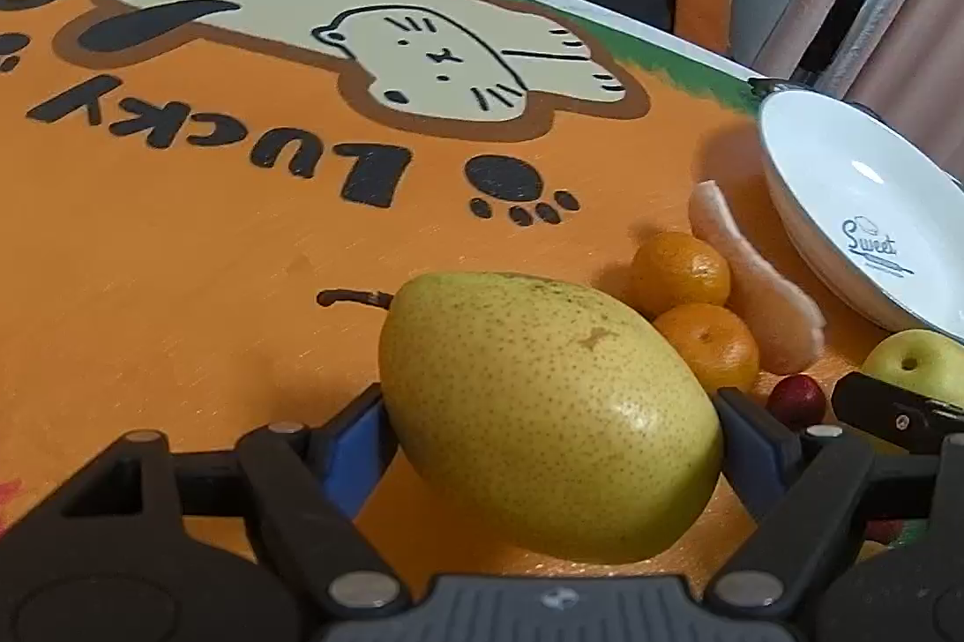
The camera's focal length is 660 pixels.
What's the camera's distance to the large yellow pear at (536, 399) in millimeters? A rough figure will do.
Somewhere near 111 mm.
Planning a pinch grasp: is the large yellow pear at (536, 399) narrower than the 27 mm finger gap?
No.
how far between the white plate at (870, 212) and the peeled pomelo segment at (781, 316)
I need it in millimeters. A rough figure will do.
Best guess: 197 mm.
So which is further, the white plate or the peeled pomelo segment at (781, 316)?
My answer is the white plate.
